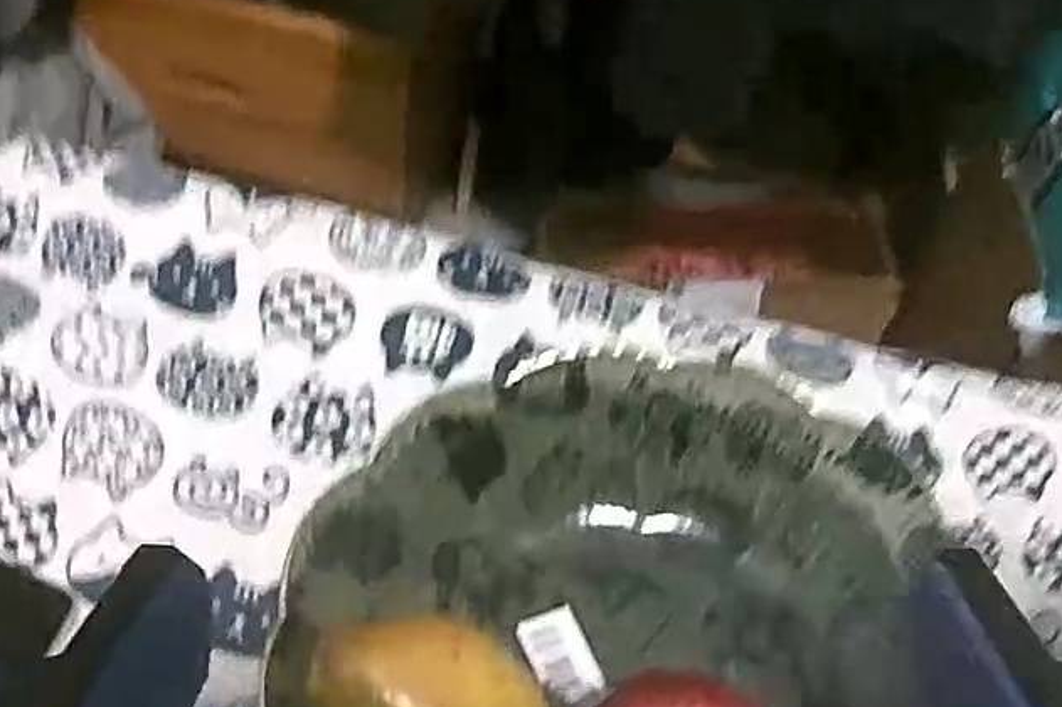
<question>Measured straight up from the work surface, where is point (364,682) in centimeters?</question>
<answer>Its height is 5.1cm.</answer>
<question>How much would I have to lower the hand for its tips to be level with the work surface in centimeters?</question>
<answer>I'd estimate 22.1cm.</answer>
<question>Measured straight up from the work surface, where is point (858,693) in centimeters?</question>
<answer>Its height is 0.0cm.</answer>
